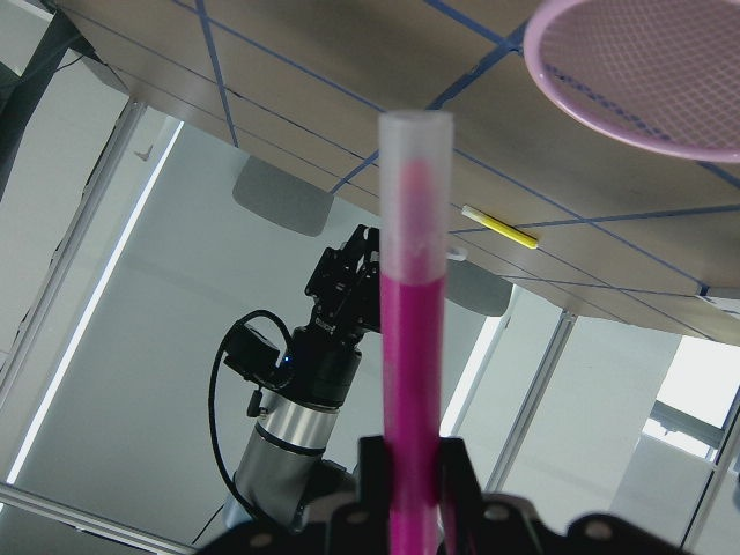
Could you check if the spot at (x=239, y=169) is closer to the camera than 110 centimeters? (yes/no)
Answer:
No.
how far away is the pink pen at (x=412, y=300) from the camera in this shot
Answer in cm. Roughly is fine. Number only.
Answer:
13
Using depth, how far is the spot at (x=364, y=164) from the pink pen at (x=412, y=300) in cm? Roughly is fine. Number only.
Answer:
75
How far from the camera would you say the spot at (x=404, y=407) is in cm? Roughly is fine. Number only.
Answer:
14
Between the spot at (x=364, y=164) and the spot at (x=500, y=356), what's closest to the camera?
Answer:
spot at (x=364, y=164)
